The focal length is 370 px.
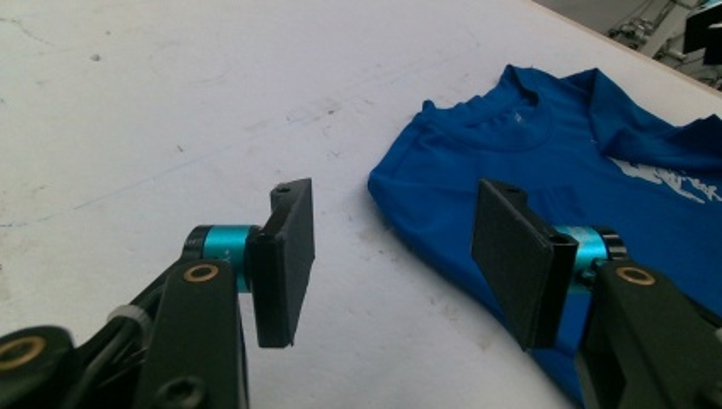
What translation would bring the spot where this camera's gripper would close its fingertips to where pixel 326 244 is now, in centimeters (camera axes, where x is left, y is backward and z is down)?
(2.6, -5.8, 1.2)

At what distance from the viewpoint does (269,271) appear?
7.7 centimetres

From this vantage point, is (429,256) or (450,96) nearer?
(429,256)

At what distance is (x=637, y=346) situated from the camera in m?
0.055

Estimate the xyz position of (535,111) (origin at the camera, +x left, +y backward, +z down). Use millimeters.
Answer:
(-138, -288, -72)

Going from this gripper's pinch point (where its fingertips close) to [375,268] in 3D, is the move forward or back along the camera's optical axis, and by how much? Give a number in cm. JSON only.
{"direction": "forward", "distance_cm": 5.5}

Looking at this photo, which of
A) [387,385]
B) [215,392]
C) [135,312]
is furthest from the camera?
[387,385]

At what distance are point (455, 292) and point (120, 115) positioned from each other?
0.198 meters

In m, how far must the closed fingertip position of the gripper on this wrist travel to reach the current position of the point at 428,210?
0.082

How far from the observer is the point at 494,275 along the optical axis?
0.316 ft

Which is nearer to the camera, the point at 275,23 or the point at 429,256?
the point at 429,256

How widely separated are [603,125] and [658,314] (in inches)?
11.74

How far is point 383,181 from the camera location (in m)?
0.190

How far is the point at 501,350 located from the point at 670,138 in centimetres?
27.3

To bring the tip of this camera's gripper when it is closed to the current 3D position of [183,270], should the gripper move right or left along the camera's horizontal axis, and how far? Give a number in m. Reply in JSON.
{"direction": "left", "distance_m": 0.044}

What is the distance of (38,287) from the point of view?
0.129 meters

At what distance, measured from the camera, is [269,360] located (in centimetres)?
13.0

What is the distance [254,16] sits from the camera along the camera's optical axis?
1.050 feet

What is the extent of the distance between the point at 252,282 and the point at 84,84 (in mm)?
209

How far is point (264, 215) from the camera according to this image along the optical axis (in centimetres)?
17.4

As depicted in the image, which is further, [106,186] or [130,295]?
[106,186]

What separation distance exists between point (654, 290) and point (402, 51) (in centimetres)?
31.4

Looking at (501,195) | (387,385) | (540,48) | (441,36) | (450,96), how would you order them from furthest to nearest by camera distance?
(540,48) → (441,36) → (450,96) → (387,385) → (501,195)

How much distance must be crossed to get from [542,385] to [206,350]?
0.474ft

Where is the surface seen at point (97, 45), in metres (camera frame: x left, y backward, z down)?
(0.172, -0.240, -0.104)

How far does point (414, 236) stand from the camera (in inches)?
6.84

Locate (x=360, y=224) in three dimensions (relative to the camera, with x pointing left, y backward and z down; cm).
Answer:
(0.0, -18.4, 1.0)
